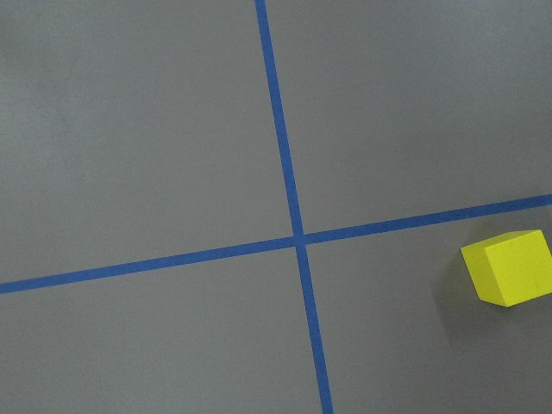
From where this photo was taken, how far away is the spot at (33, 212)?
Roughly 15.6 in.
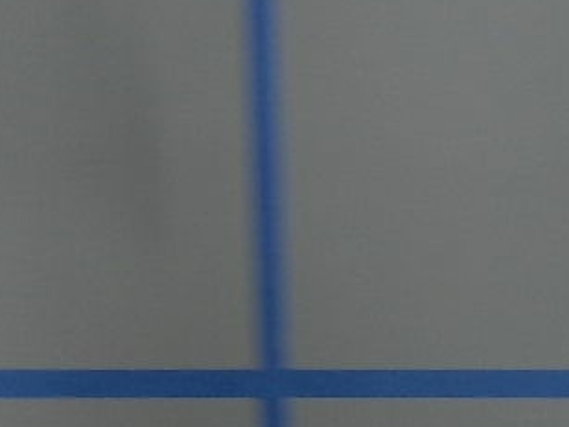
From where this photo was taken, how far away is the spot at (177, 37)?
Roughly 11.9 in.
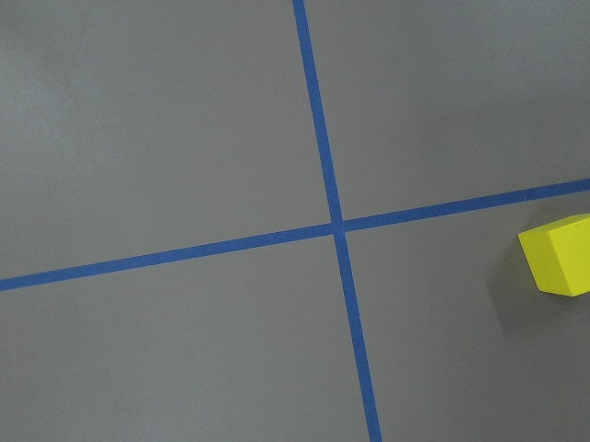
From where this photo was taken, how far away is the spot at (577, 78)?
Roughly 14.4 in.
